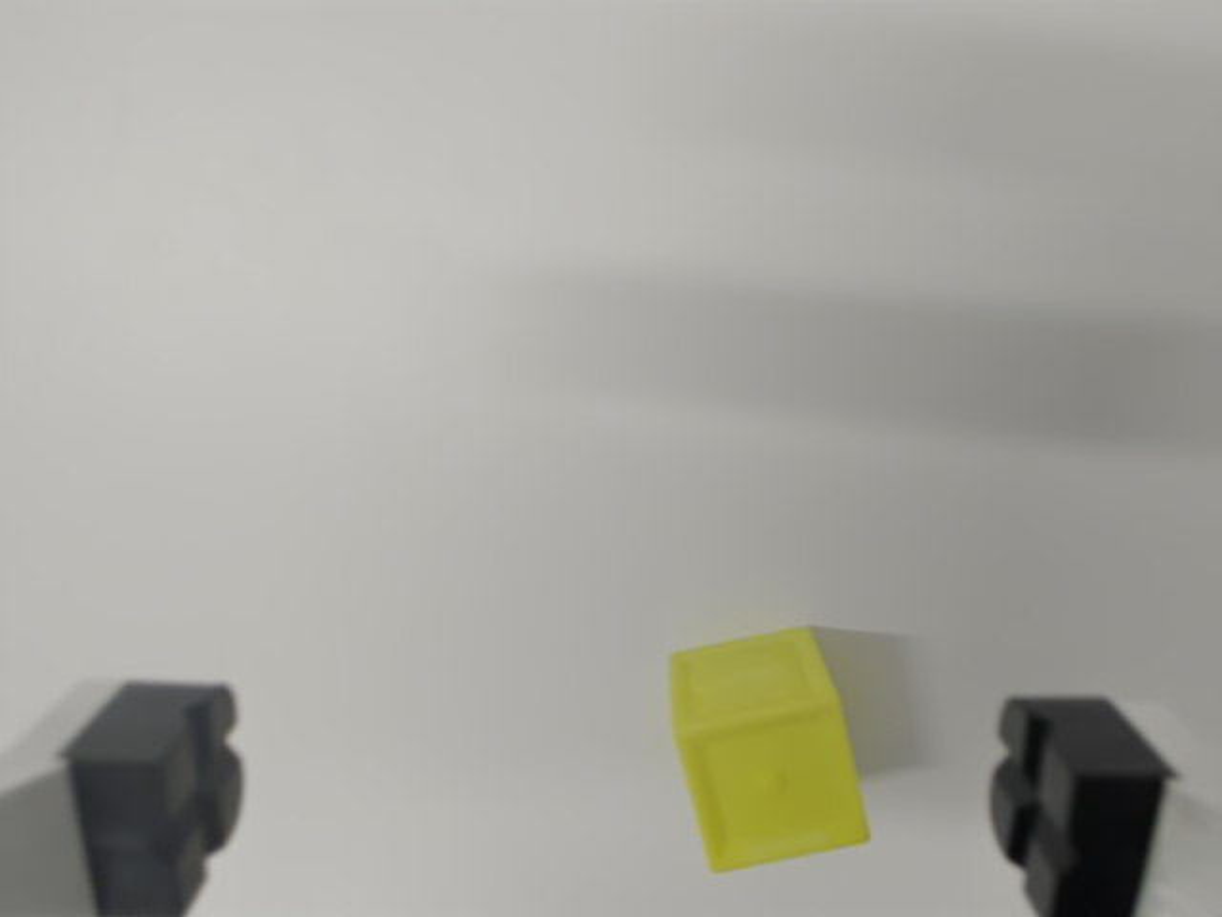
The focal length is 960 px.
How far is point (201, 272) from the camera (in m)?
0.331
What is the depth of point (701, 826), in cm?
31.4
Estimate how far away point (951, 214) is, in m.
0.322
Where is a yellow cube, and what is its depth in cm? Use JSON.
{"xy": [757, 721], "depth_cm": 30.7}
